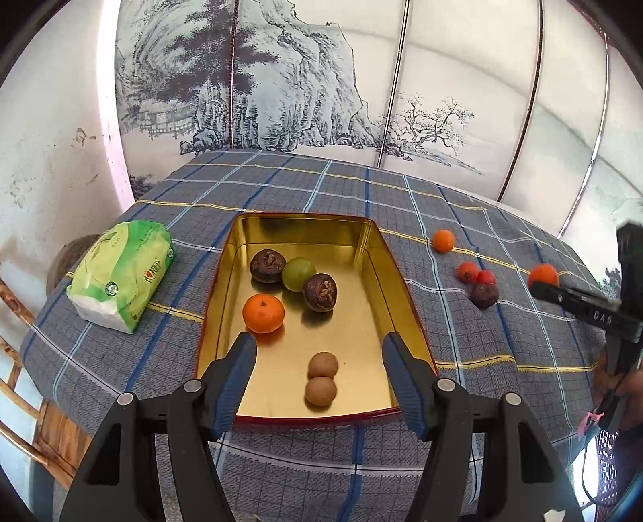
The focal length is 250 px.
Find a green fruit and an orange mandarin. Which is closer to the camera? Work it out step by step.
Green fruit: pixel (298, 274), depth ≈ 25.1 cm
Orange mandarin: pixel (263, 313), depth ≈ 21.1 cm
Comparison: 21.1 < 25.1
Closer to the camera: orange mandarin
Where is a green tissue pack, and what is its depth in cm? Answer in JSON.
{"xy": [121, 273], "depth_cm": 19.5}
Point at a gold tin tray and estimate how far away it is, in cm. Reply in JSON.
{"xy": [374, 257], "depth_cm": 29.9}
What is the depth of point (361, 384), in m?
0.20
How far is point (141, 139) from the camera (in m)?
0.64
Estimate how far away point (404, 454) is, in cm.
15.2
